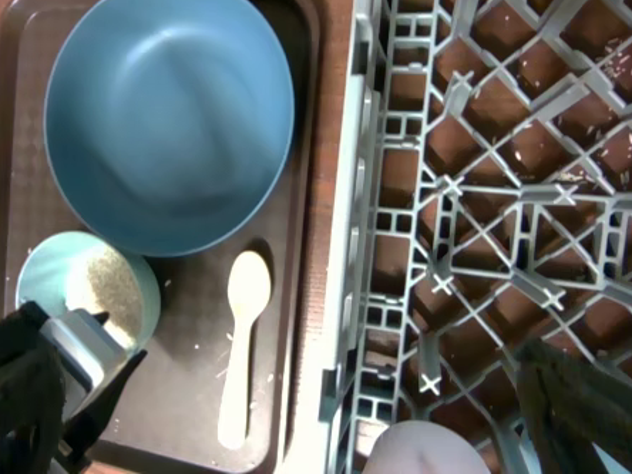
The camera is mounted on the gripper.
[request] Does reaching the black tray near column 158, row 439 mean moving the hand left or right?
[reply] The answer is left.
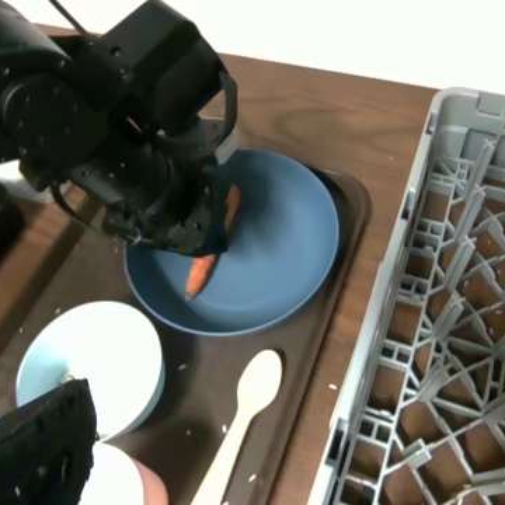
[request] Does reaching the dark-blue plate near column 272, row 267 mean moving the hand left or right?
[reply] The answer is left.
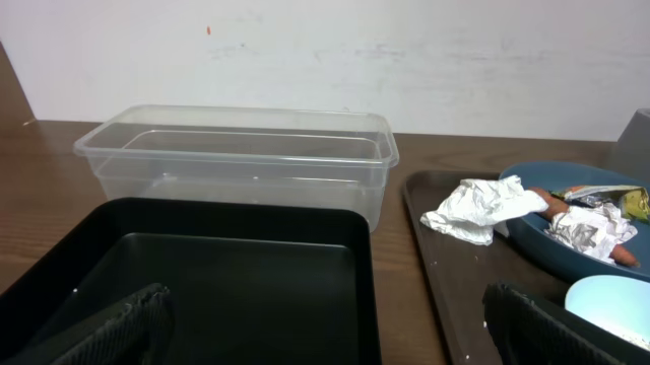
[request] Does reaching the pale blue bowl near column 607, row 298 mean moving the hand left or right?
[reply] The answer is right.
